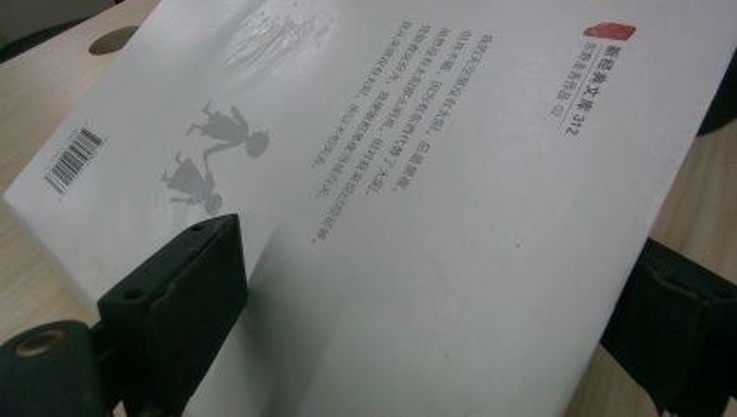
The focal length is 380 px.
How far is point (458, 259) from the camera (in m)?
0.091
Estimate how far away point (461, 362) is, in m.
0.084
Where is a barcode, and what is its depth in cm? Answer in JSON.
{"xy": [80, 152], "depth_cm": 15.8}
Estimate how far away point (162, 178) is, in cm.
12.6
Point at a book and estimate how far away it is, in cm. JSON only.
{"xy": [437, 143], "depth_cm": 10.3}
